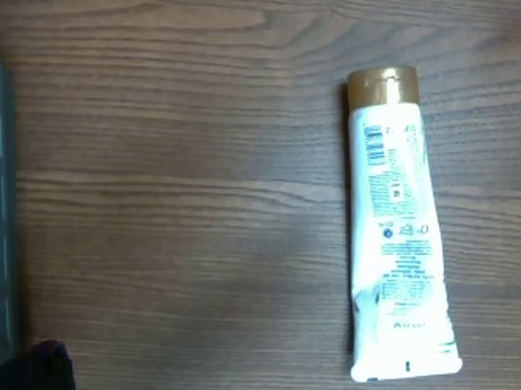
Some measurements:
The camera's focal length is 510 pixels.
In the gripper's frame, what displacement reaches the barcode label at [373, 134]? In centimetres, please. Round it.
3 centimetres to the right; 4 centimetres down; 24 centimetres forward
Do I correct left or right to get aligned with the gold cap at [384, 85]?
right
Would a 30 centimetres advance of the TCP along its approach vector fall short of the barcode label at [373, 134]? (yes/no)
no
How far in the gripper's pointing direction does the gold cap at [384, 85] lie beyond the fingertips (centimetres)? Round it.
26 centimetres
